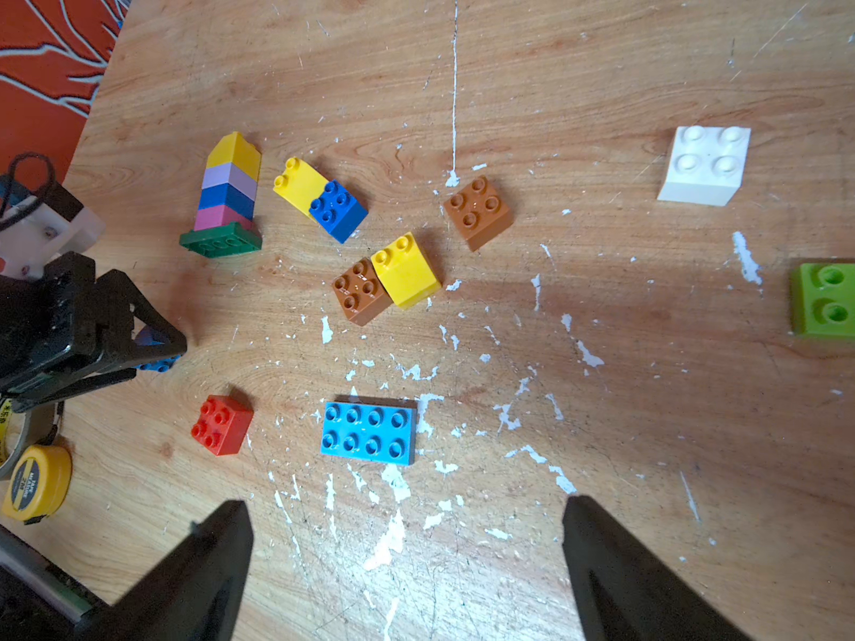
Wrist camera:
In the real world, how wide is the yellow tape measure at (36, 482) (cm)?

Around 5.4 centimeters.

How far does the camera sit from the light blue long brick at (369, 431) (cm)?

Around 23.0 centimeters.

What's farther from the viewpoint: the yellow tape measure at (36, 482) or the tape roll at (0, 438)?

The tape roll.

